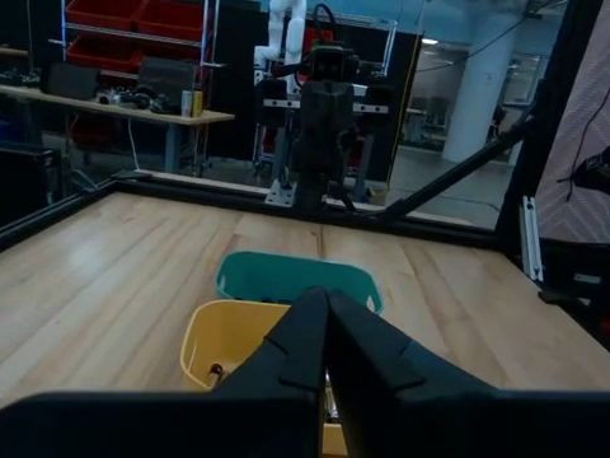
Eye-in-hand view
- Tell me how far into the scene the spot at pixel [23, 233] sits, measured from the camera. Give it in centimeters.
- 51.4 centimeters.
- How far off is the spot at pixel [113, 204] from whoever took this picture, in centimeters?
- 67.9 centimeters.
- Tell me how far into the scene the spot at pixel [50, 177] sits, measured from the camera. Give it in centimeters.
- 216.0 centimeters.
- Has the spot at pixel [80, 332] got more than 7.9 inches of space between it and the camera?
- Yes.
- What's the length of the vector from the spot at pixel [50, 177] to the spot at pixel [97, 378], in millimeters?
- 2250 millimeters.
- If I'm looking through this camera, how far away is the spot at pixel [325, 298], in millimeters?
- 97 millimeters.
